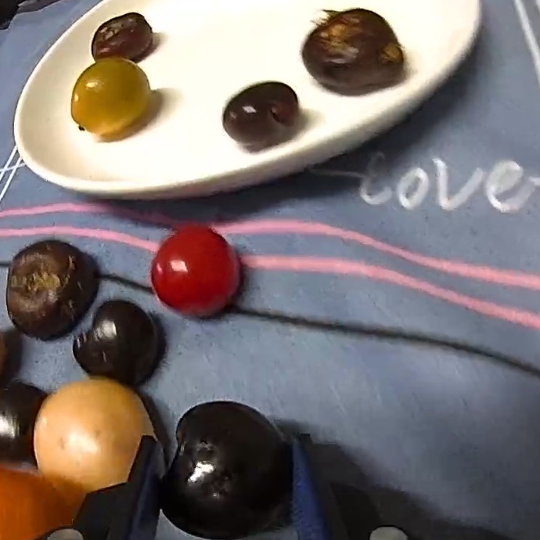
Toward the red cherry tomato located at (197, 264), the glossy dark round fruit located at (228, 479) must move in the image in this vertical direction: up.
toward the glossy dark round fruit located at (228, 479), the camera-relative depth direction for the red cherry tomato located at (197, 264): closer
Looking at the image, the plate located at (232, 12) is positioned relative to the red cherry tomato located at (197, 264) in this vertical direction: up.
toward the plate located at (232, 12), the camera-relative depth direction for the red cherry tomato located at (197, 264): farther
